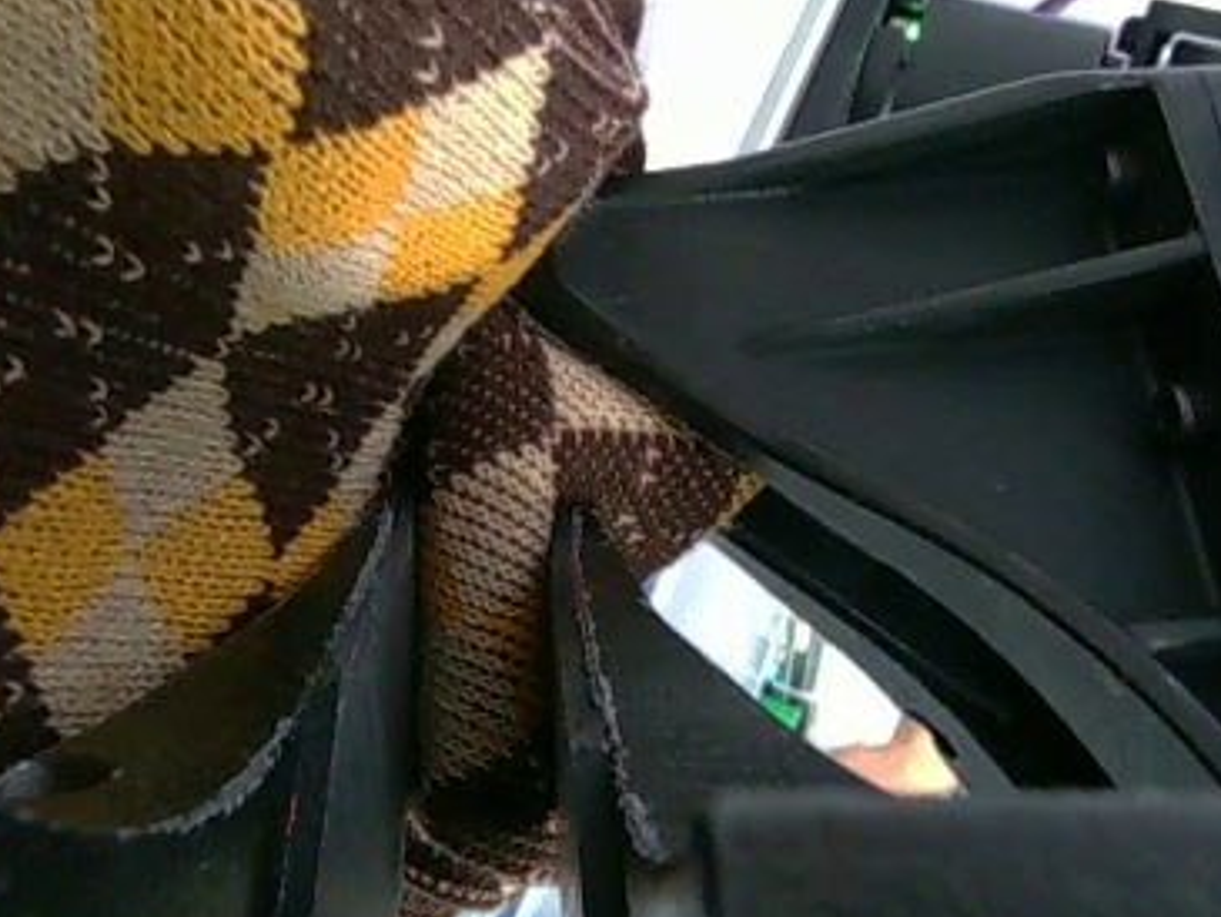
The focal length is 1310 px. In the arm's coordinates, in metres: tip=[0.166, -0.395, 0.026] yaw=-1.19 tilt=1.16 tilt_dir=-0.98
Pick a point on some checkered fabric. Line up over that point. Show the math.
Checkered fabric: pixel (25, 115)
Going straight down, the gripper lands at: (484, 528)
Offset right in the image ≈ -0.038 m
Offset up in the image ≈ 0.068 m
Image right, in the arm's axes = (cos(yaw), sin(yaw)) = (cos(-1.19), sin(-1.19)) = (0.372, -0.928)
Image up, in the arm's axes = (-sin(yaw), cos(yaw)) = (0.928, 0.372)
Move = offset right · image right + offset up · image up = -0.038 · (0.372, -0.928) + 0.068 · (0.928, 0.372) = (0.049, 0.061) m
Goal = tip + move = (0.166, -0.395) + (0.049, 0.061) = (0.215, -0.334) m
Length of the move = √(0.049² + 0.061²) = 0.078 m
Lined up before the move (within 0.02 m)? 0.078 ≥ 0.02, so no
